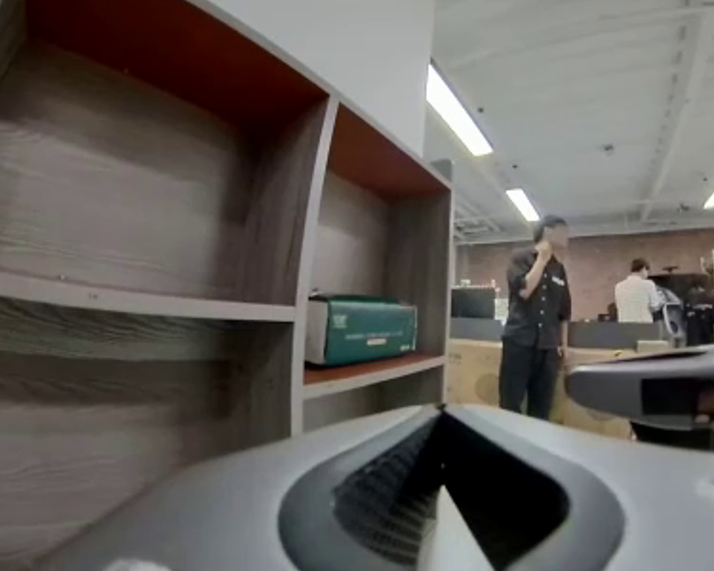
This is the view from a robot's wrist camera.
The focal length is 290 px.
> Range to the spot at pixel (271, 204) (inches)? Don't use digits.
twelve inches
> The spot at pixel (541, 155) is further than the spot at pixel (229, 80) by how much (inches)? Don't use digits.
ninety-two inches
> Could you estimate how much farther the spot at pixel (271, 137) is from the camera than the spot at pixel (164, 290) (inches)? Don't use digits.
two inches
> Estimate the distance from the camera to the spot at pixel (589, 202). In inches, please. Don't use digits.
one hundred thirty inches
